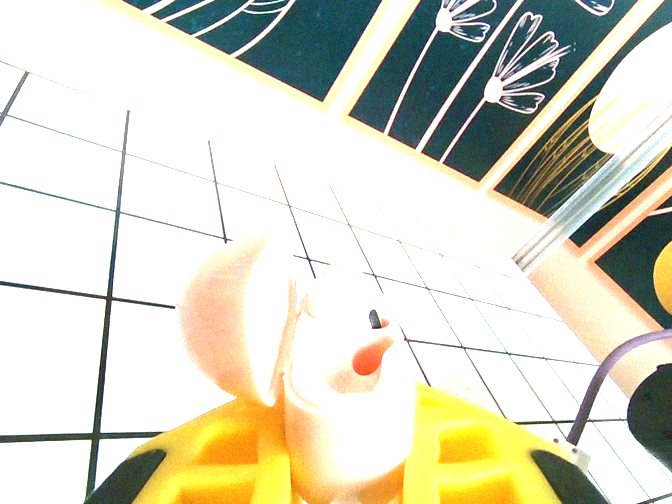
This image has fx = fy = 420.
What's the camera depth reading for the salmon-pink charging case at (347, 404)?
6 centimetres.
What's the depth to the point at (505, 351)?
57 centimetres.
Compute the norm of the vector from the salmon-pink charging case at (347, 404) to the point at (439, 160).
68 centimetres.
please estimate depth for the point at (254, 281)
7 centimetres.
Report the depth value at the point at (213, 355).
7 centimetres.
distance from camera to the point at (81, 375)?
24 centimetres.
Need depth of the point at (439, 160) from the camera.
69 centimetres.
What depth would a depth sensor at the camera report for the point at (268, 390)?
7 centimetres.
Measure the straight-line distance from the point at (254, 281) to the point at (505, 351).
58 centimetres.
